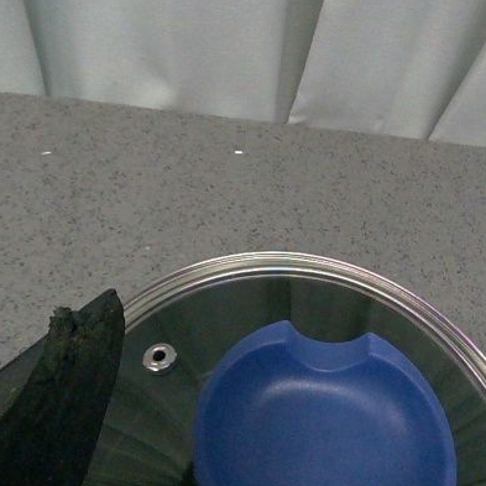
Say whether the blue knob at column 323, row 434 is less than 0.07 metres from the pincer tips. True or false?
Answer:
True
